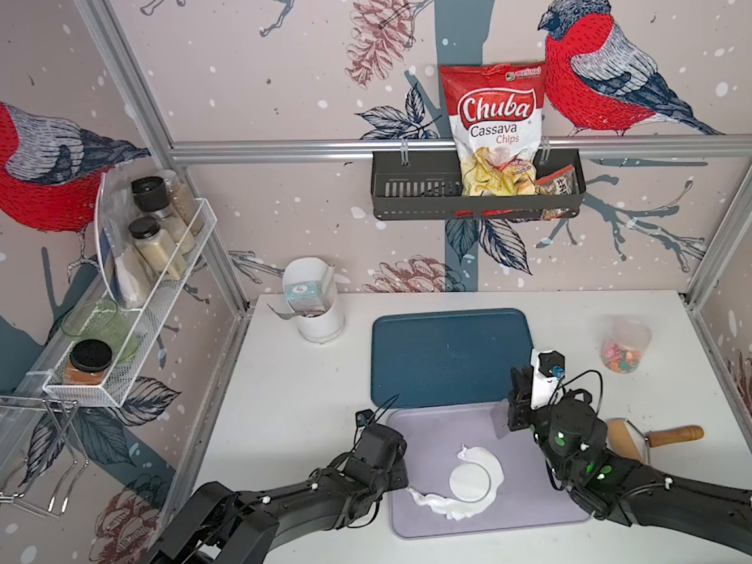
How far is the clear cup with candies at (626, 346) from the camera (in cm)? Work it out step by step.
Actual size ~ 12.8 cm
Endpoints: (626, 318), (626, 373)
Size in the image = 373 - 318 = 55 px
Focal length ~ 480 px
Depth = focal length * actual size / size in the image = 480 * 12.8 / 55 = 111.7 cm
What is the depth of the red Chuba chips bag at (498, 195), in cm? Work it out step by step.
Actual size ~ 13.4 cm
Endpoints: (462, 196), (534, 194)
Size in the image = sqrt((534 - 462)**2 + (196 - 194)**2) = 72 px
Depth = focal length * actual size / size in the image = 480 * 13.4 / 72 = 89.3 cm
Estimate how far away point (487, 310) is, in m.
1.217
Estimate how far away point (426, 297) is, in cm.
125.4
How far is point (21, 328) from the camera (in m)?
0.655
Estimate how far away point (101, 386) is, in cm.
62.8
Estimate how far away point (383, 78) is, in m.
0.878
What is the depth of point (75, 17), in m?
0.748
